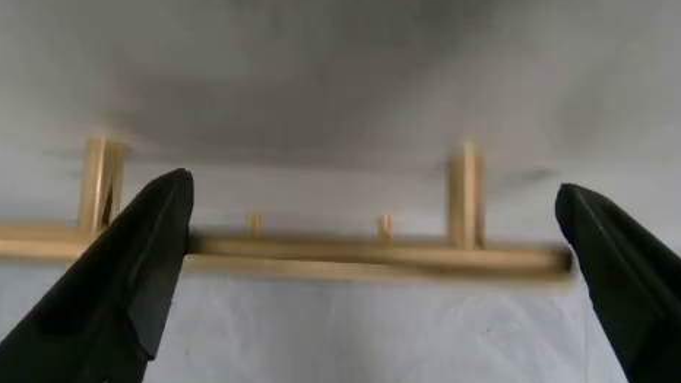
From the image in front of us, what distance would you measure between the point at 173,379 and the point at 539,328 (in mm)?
413

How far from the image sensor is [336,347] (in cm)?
52.6

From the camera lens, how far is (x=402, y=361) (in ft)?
1.720

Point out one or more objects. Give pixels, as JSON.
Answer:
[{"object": "brass drawer handle", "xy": [274, 249]}]

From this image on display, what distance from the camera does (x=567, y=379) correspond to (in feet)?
1.711

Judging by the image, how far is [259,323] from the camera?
20.74 inches

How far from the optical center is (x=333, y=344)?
52.6 cm

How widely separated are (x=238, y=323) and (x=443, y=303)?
229 millimetres

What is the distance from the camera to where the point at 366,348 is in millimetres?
526

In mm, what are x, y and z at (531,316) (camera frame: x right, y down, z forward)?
(213, 140, 526)

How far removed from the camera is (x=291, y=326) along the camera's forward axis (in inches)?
20.74

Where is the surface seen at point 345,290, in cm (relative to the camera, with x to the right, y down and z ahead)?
(0.5, 11.0, 52.6)

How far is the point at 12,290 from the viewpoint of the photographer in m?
0.528
